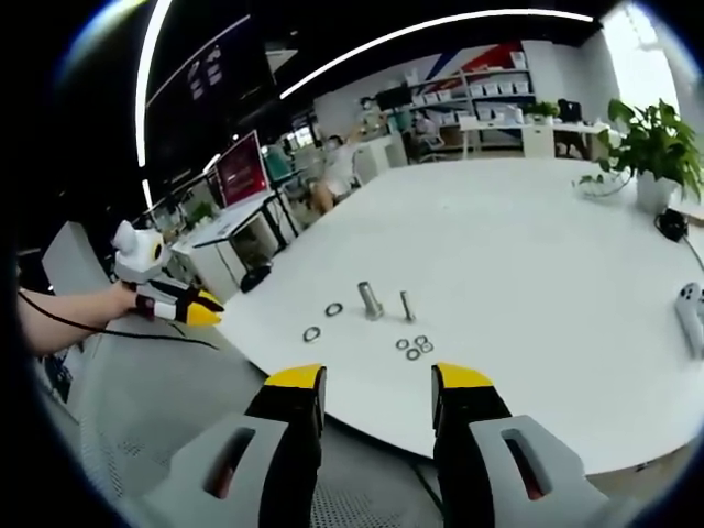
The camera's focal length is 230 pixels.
Now determine: the surface at <418, 396> or the surface at <371, 128>, which is farther from the camera? Answer: The surface at <371, 128>.
Now determine: the surface at <310, 260> or the surface at <425, 389>, which is farther from the camera? Answer: The surface at <310, 260>.
Now determine: the surface at <421, 278> or the surface at <451, 153>, which is farther from the camera? Answer: The surface at <451, 153>.
Depth of the surface at <356, 422> from the viewer, in cm? Answer: 23.3 centimetres.
Can you estimate how far the surface at <425, 389> is from the surface at <371, 128>, in cm? Answer: 507.9 centimetres.
